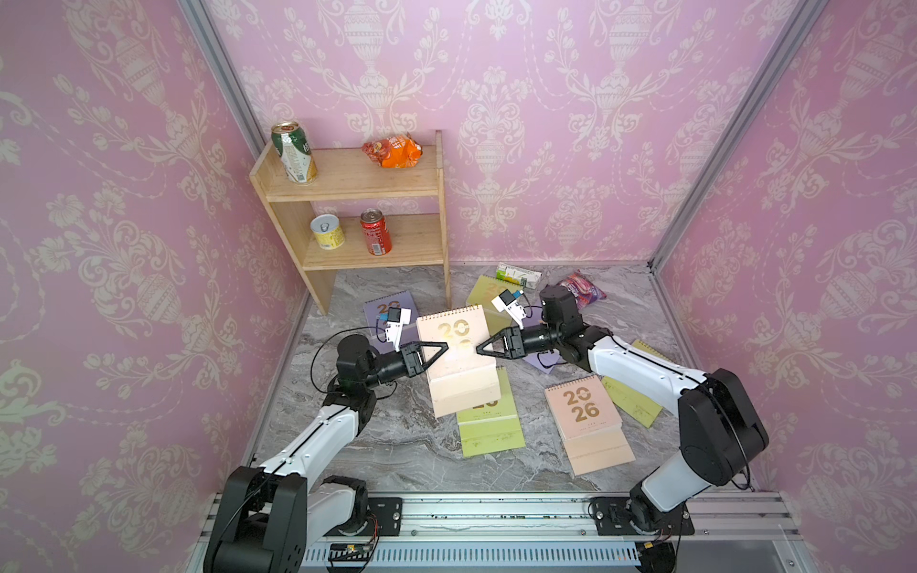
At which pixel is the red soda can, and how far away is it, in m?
(377, 232), 0.885 m
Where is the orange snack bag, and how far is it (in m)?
(398, 150), 0.773 m
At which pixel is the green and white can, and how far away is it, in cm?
(292, 144), 71.7 cm
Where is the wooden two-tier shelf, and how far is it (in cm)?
(361, 214), 88.5 cm
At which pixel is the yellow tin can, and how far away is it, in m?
(327, 228), 0.938 m
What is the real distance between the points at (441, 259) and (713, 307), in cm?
77.0
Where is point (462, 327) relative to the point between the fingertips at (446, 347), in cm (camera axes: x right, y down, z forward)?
3.4, -4.2, 0.8
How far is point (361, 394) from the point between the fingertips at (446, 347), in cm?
20.1
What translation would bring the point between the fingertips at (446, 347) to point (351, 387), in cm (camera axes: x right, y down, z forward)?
-17.2, 5.9, -10.4
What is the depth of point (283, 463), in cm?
46.3
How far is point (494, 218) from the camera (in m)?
1.120
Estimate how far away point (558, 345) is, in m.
0.688
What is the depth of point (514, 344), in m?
0.714
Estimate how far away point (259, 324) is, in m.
0.949
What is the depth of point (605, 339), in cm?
63.5
